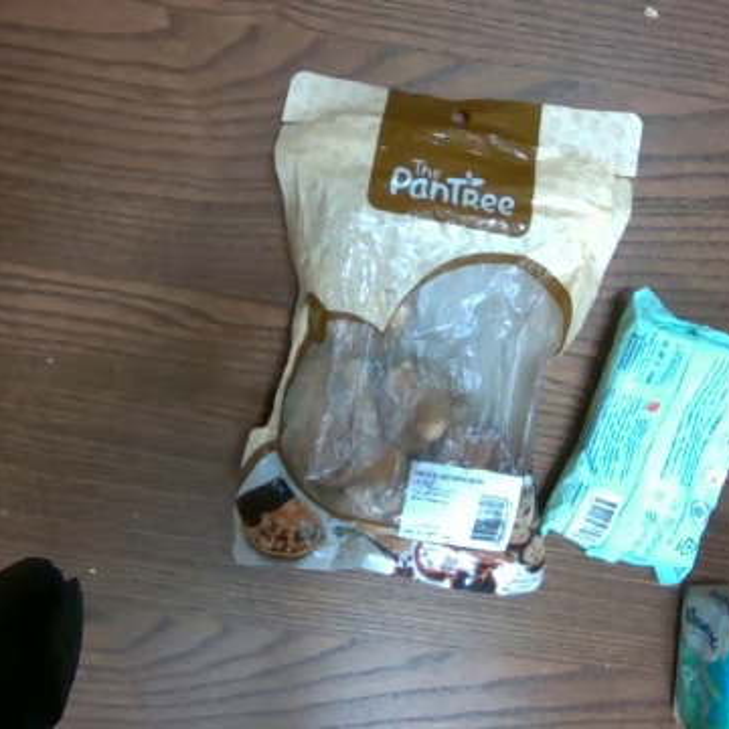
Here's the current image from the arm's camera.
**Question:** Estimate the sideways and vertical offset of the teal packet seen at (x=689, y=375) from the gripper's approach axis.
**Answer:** Move 0.134m right and 0.060m down.

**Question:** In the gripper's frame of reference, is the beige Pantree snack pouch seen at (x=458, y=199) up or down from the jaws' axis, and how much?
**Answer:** Shift 0.013m up to line up.

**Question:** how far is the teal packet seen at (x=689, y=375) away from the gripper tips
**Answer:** It's 0.241m.

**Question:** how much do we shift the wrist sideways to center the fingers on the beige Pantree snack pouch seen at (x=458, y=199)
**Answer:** Close to 0.030m right.

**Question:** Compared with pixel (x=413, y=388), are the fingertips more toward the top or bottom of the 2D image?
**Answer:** The fingertips are nearer the bottom of the 2D image than pixel (x=413, y=388).

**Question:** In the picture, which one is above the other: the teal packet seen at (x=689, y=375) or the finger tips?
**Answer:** In the picture, the teal packet seen at (x=689, y=375) is above the finger tips.

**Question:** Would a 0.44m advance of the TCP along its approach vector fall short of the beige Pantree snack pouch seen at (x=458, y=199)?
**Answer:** No

